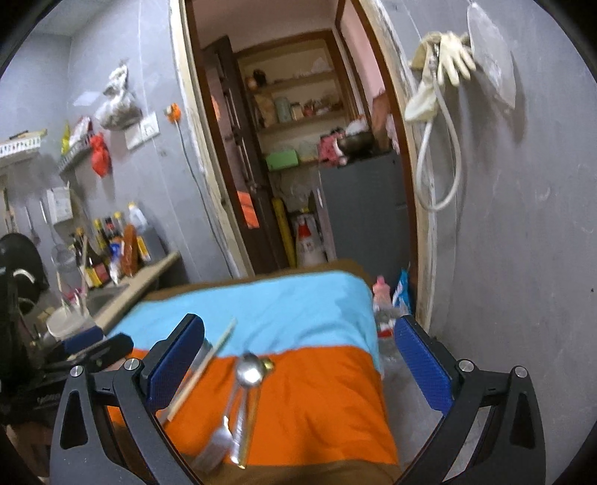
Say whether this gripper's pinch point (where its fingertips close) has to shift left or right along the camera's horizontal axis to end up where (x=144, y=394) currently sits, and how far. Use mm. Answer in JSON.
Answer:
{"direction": "left", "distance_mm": 52}

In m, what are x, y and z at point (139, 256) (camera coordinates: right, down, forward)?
(-0.615, 0.026, 0.747)

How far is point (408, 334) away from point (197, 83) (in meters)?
0.931

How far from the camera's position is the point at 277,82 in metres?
1.598

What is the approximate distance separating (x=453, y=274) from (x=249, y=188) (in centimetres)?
132.4

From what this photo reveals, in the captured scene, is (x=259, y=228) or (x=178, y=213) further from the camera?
(x=259, y=228)

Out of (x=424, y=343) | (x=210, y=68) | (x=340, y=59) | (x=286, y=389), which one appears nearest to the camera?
(x=424, y=343)

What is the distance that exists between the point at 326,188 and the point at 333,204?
0.085 m

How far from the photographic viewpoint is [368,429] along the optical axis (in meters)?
0.160

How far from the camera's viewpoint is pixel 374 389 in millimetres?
211

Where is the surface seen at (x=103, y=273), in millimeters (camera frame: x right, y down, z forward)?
(-791, 98, 692)

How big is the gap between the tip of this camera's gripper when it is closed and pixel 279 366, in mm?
169

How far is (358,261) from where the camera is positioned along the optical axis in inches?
47.75

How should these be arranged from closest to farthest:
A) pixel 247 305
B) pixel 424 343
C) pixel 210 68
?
pixel 424 343
pixel 247 305
pixel 210 68

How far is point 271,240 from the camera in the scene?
1.622 metres

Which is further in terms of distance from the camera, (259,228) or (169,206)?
(259,228)

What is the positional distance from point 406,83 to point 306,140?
4.638ft

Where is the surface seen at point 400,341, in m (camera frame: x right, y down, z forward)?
(0.052, 0.046, 0.099)

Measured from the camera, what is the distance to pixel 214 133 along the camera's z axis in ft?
2.403

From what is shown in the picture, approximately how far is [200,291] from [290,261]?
1.428m

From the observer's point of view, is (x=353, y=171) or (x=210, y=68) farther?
(x=210, y=68)

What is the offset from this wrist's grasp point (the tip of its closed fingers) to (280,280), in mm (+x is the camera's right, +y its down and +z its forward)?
(-30, 17, 269)

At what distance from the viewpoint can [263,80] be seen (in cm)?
159.9

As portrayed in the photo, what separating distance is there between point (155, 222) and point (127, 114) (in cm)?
45.5

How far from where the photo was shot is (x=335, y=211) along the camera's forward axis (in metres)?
1.099

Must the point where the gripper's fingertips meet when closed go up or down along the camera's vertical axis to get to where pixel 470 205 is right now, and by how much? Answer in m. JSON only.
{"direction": "up", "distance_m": 0.180}

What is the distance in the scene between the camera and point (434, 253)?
76.7cm
